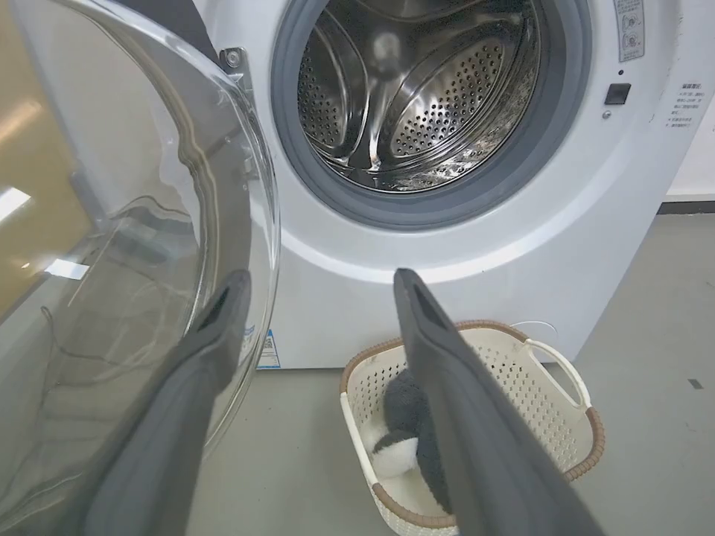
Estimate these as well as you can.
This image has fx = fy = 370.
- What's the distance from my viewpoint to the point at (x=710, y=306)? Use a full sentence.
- The point at (x=710, y=306) has a depth from the camera of 80.5 cm.
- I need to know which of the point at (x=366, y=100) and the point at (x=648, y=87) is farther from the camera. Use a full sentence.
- Depth comparison of the point at (x=366, y=100) and the point at (x=648, y=87): the farther is the point at (x=366, y=100).
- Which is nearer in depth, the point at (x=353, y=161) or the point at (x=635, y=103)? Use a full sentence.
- In the comparison between the point at (x=353, y=161) and the point at (x=635, y=103), the closer to the camera is the point at (x=635, y=103).
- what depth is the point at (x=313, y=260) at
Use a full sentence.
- The distance from the camera to the point at (x=313, y=260) is 50.7 cm.
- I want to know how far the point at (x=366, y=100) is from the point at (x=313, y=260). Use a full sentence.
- The direct distance between the point at (x=366, y=100) and the point at (x=313, y=260) works out to 41.1 cm.
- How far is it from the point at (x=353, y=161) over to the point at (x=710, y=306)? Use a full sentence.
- Taking depth into account, the point at (x=353, y=161) and the point at (x=710, y=306) are 83.4 cm apart.
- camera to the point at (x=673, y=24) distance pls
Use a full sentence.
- Seen from the camera, the point at (x=673, y=24) lies at a depth of 34.4 cm.
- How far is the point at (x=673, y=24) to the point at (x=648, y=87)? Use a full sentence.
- A straight line from the point at (x=673, y=24) to the point at (x=648, y=87) would be 6.1 cm long.
